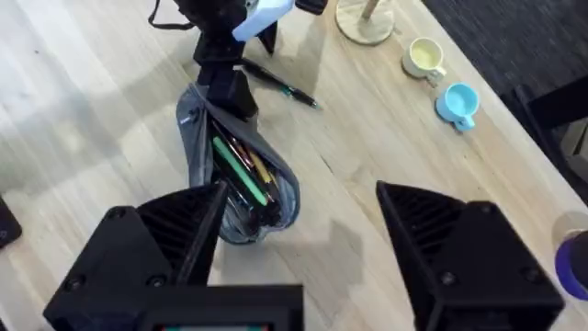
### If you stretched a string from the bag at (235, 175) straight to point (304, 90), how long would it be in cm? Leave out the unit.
17.5

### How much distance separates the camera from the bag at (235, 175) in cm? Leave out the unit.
44.8

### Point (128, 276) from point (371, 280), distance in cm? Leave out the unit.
42.4

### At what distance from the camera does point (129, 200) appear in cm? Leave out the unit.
45.6

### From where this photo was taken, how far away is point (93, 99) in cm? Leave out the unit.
47.5

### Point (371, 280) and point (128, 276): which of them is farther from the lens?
point (371, 280)

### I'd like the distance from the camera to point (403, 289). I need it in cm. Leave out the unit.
48.5

